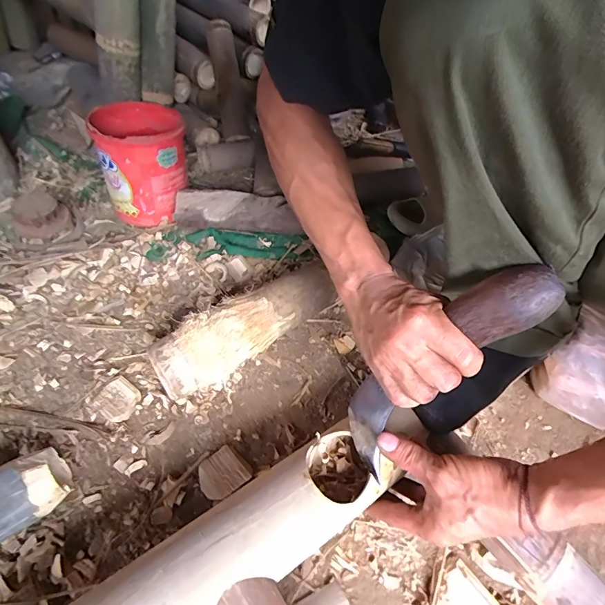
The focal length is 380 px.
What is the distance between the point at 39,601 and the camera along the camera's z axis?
32.4cm

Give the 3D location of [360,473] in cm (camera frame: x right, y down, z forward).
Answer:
(5.9, 17.4, 39.1)

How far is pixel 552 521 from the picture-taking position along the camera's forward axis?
25.9cm

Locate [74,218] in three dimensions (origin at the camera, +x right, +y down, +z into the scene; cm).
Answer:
(-37.1, -13.6, 62.4)

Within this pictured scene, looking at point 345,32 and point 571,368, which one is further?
point 571,368

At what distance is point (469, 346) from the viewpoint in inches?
11.36

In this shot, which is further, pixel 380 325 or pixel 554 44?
pixel 380 325

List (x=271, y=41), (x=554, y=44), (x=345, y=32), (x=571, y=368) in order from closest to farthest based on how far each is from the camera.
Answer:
(x=554, y=44)
(x=345, y=32)
(x=271, y=41)
(x=571, y=368)

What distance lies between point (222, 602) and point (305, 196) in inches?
13.42

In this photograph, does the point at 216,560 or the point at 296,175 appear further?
the point at 296,175

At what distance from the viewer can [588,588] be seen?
0.306 meters

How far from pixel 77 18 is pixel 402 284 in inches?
50.65

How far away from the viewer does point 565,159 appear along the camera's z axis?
0.619 ft

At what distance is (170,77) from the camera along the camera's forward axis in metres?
0.799

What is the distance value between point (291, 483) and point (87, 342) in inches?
13.22

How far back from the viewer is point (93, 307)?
54.0 cm

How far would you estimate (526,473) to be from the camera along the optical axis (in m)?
0.286

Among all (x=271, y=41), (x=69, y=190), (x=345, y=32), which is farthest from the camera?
(x=69, y=190)

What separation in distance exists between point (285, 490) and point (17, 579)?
25.0cm

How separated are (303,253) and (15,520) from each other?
0.468 meters

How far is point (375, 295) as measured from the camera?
34.1 cm

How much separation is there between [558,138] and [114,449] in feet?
1.534

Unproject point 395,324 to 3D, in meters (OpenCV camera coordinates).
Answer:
(0.075, 0.018, 0.310)
